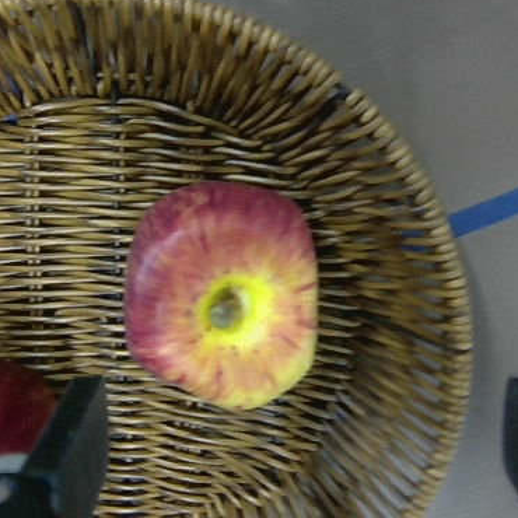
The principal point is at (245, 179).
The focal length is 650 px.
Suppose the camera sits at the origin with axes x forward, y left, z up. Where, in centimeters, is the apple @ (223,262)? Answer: (20.2, 0.7, -2.5)
